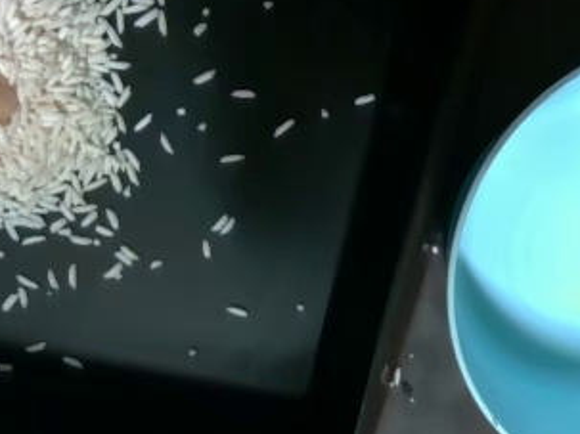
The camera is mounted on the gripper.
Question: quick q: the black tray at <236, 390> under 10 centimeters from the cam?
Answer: no

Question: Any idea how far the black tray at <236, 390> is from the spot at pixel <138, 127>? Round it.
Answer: Somewhere around 9 centimeters.

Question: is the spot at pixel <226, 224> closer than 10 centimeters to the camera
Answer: no

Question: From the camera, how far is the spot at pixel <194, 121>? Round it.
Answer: 19 centimeters from the camera.

